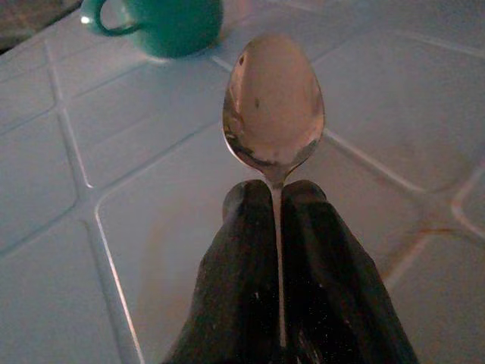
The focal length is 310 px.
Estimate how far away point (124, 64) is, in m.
0.24
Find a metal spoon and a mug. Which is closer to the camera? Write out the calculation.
Metal spoon: pixel (274, 106), depth ≈ 11.7 cm
Mug: pixel (170, 25), depth ≈ 20.6 cm
Comparison: 11.7 < 20.6
Answer: metal spoon
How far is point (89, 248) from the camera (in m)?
0.12
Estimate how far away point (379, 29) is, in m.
0.21
